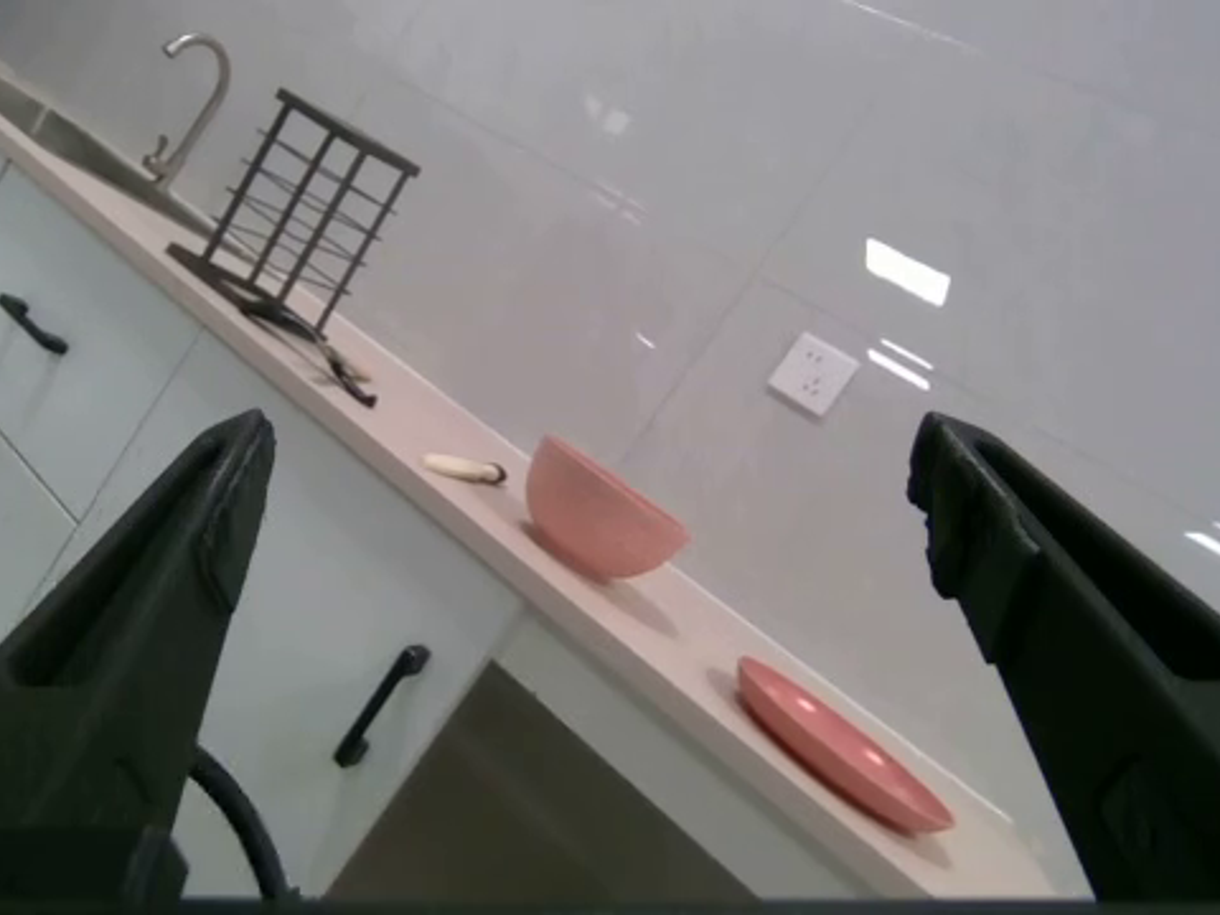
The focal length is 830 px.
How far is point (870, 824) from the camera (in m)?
0.48
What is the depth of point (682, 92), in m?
1.22
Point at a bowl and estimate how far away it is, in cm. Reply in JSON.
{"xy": [603, 509], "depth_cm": 60.6}
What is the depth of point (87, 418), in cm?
77.1
